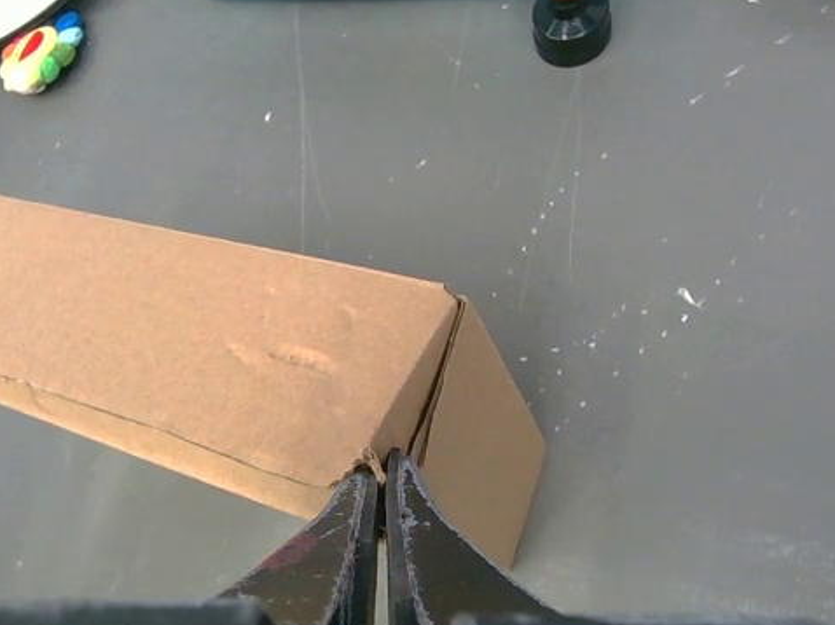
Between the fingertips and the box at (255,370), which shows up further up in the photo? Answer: the box at (255,370)
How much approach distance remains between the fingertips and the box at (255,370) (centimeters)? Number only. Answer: 1.9
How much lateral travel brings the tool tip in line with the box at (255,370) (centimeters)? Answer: 2.9 to the left
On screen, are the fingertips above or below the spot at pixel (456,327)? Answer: below
